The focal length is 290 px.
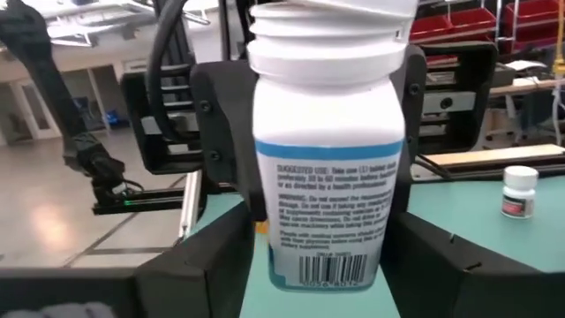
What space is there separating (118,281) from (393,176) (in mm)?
63

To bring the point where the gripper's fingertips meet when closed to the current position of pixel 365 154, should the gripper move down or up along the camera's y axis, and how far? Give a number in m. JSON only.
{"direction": "up", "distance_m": 0.020}

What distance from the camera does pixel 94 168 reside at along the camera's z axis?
59.1cm

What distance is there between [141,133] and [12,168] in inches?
247.48

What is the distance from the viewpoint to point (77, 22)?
4029 millimetres

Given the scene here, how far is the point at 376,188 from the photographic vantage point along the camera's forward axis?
7.3cm

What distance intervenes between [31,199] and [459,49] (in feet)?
15.143

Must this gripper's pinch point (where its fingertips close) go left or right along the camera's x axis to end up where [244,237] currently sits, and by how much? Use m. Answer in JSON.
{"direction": "left", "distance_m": 0.022}

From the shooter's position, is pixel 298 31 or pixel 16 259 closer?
pixel 298 31

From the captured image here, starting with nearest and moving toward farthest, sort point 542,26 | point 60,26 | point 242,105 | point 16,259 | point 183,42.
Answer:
point 242,105 → point 183,42 → point 16,259 → point 542,26 → point 60,26

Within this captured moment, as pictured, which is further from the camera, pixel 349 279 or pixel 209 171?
pixel 209 171

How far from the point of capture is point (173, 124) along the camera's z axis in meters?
0.156

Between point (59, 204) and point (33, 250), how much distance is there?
3.450 feet

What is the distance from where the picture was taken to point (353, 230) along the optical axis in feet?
0.257

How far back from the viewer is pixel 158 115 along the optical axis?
0.475 feet

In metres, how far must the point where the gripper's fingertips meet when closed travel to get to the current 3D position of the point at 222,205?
0.467

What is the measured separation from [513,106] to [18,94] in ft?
21.055

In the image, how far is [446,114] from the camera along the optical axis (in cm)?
15.4

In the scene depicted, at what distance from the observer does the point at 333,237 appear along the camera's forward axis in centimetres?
7.9

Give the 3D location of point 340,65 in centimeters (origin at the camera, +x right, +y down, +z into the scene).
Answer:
(1.3, -2.2, 6.5)

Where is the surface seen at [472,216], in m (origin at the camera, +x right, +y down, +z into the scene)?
(0.273, 0.081, 0.408)

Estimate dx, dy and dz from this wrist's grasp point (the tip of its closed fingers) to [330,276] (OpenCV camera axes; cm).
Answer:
(0.3, 1.6, -2.5)

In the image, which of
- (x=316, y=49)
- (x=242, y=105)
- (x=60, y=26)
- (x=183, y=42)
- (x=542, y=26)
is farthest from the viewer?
(x=60, y=26)

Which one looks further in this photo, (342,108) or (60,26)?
(60,26)

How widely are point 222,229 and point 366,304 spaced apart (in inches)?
10.65

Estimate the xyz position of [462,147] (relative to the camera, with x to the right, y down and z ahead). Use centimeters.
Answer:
(10.1, -0.7, 16.1)

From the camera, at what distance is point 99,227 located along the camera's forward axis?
2524mm
